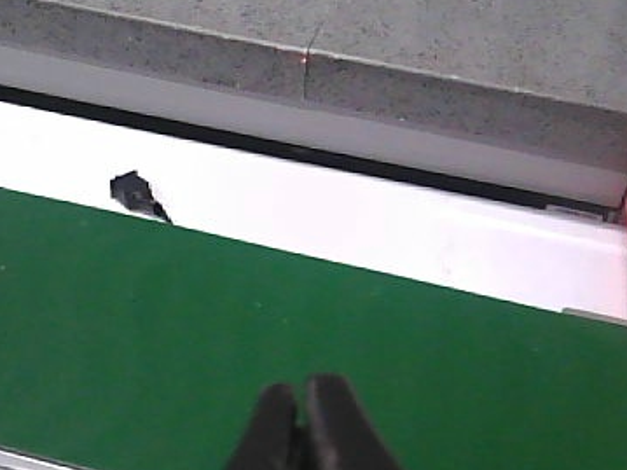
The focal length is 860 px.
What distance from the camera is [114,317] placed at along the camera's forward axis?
39.9cm

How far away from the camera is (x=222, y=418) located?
14.27 inches

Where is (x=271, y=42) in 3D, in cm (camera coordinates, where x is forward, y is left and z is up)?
(55.7, 2.7, 12.5)

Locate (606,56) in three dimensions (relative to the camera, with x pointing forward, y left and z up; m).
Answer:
(0.583, -0.197, 0.120)

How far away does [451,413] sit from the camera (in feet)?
1.235

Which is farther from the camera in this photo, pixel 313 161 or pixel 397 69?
pixel 313 161

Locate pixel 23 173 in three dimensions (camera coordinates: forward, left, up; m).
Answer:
(0.586, 0.199, 0.042)

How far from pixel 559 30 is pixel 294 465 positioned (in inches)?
22.43

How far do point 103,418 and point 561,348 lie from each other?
21.1 centimetres

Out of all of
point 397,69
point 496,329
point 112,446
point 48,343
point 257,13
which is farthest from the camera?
point 257,13

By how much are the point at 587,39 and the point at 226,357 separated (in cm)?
36.7

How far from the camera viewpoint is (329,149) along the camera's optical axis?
61.8cm

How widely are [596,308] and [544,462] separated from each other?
0.197m

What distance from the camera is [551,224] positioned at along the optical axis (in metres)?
0.592

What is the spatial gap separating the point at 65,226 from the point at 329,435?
37.0 centimetres

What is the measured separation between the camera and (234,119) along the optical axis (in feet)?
2.022

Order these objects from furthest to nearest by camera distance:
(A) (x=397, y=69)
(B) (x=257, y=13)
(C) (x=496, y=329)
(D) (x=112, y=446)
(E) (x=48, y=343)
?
(B) (x=257, y=13) > (A) (x=397, y=69) > (C) (x=496, y=329) > (E) (x=48, y=343) > (D) (x=112, y=446)

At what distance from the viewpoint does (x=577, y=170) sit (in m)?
0.583

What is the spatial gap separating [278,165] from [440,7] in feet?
0.533

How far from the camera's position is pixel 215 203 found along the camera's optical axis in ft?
1.896

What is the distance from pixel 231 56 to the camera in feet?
1.862

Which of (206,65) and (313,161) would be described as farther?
(313,161)

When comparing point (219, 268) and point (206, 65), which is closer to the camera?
point (219, 268)
